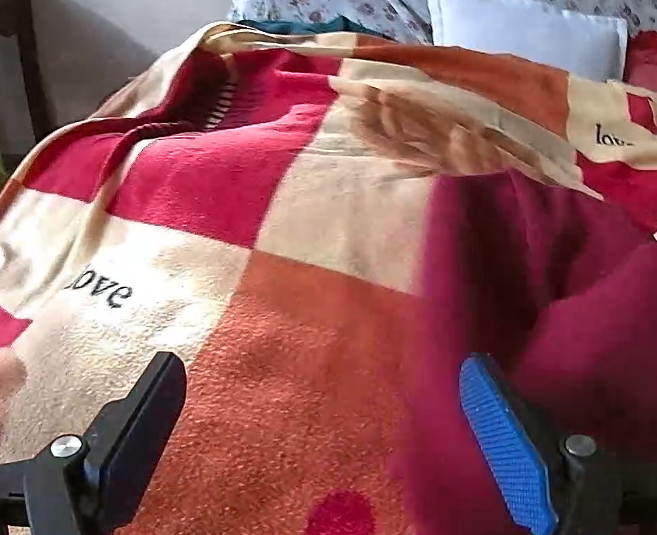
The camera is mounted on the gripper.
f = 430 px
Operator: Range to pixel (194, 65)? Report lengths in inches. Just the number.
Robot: 15.0
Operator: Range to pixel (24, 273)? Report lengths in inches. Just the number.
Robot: 9.6
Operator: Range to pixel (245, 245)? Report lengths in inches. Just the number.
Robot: 9.2
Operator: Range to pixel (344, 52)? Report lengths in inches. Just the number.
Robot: 15.8
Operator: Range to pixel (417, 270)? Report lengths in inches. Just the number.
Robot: 8.6
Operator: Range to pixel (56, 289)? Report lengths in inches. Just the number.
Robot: 8.7
